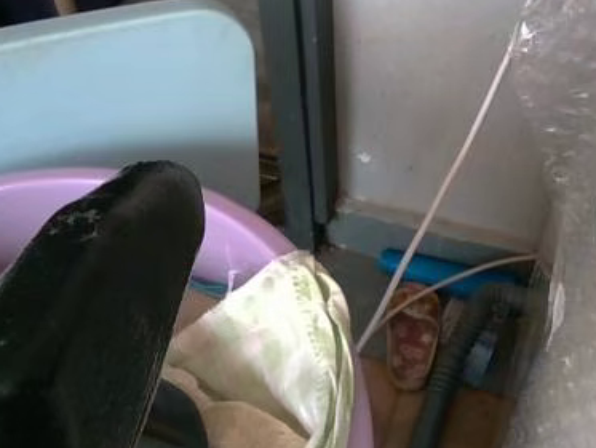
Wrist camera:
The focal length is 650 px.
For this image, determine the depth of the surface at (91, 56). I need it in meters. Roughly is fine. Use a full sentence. Looking through the camera, the surface at (91, 56) is about 0.37 m away.
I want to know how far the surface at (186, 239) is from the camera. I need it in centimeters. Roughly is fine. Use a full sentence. Measured from the camera, the surface at (186, 239) is 10 cm away.
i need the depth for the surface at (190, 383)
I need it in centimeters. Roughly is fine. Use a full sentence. Along the camera's viewing axis, the surface at (190, 383) is 29 cm out.
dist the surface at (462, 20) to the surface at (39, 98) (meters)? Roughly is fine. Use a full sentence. The 3D distance between the surface at (462, 20) and the surface at (39, 98) comes to 0.51 m.
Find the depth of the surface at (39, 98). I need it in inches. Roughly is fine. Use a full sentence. The distance from the camera to the surface at (39, 98) is 15 in.
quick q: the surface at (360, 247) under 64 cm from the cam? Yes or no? no
